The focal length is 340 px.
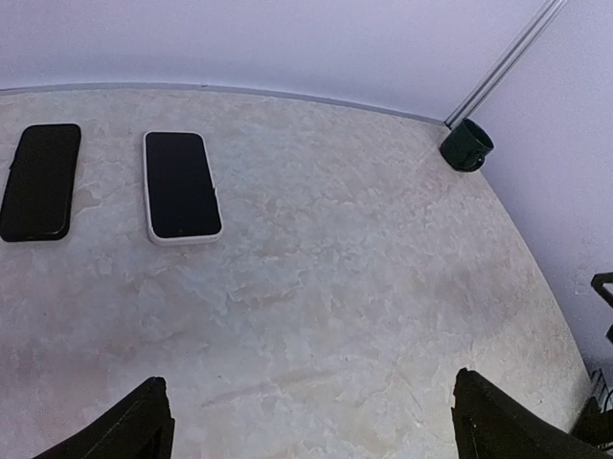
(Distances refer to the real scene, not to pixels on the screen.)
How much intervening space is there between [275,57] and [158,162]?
272 millimetres

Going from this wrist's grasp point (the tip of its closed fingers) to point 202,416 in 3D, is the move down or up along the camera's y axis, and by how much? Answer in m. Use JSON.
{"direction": "down", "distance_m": 0.098}

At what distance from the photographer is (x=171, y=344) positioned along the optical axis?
0.255 m

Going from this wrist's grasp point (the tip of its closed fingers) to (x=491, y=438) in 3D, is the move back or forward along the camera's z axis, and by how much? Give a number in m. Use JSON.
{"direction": "back", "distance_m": 0.023}

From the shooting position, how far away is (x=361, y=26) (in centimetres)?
48.3

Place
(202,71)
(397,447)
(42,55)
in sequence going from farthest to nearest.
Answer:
(202,71)
(42,55)
(397,447)

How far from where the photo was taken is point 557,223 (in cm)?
62.5

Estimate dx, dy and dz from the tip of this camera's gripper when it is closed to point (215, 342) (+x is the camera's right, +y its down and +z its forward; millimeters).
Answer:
(-80, 46, 179)

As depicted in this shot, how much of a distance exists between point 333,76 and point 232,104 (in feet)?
0.690

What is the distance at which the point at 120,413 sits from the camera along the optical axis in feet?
0.228

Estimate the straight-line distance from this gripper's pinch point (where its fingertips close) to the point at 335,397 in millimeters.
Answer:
222

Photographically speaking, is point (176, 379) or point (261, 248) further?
point (261, 248)

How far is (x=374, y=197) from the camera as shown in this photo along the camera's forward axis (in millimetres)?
474

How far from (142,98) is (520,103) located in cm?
79.4

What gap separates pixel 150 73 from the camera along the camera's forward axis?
41.9 cm

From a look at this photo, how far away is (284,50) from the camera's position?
48.0 centimetres

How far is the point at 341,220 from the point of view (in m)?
0.421

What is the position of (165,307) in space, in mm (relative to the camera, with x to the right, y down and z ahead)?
(-123, 67, 270)

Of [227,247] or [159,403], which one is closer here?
[159,403]

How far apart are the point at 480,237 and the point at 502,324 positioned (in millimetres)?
168

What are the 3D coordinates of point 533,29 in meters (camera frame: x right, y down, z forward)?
(0.530, -0.473, 0.572)

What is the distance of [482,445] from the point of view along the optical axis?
0.250ft

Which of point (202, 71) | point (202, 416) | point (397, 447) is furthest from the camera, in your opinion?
point (202, 71)

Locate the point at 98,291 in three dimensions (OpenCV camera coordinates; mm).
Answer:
(-180, 52, 250)

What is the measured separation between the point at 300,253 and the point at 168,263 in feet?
0.460

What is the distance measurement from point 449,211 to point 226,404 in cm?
46.6

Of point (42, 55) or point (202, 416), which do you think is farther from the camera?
point (42, 55)
